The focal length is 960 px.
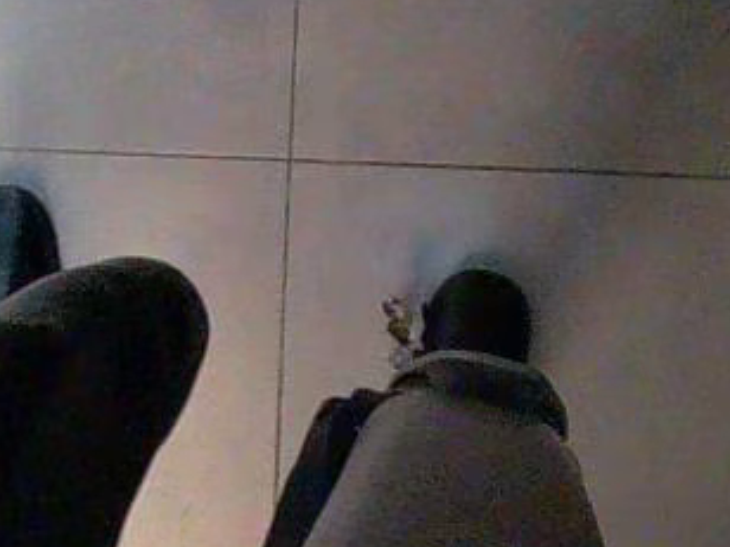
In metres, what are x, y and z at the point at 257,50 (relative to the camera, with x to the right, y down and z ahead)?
(-0.069, -0.145, 0.625)

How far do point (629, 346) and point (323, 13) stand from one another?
0.955 feet

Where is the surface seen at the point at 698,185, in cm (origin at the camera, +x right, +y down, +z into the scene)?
(21.3, -5.6, 60.7)

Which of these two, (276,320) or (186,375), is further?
(276,320)

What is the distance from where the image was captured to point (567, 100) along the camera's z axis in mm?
607

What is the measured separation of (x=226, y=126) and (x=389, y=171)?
111 mm

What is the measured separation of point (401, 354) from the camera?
0.631 meters

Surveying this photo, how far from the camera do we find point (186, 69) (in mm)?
632

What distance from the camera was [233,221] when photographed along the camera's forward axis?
2.091ft

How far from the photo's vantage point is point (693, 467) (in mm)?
624

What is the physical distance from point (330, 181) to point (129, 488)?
54.3cm

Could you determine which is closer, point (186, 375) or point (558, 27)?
point (186, 375)

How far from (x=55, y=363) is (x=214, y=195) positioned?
0.568 metres

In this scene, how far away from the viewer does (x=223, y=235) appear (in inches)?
25.15

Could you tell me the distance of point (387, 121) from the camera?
620 mm

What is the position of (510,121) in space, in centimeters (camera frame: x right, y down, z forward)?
(9.4, -9.7, 61.1)

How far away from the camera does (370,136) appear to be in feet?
2.040

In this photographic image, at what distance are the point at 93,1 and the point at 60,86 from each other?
6.0 centimetres

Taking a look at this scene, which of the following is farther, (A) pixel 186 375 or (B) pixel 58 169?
(B) pixel 58 169

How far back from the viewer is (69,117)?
64.4 centimetres

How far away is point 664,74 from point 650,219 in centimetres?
9.3
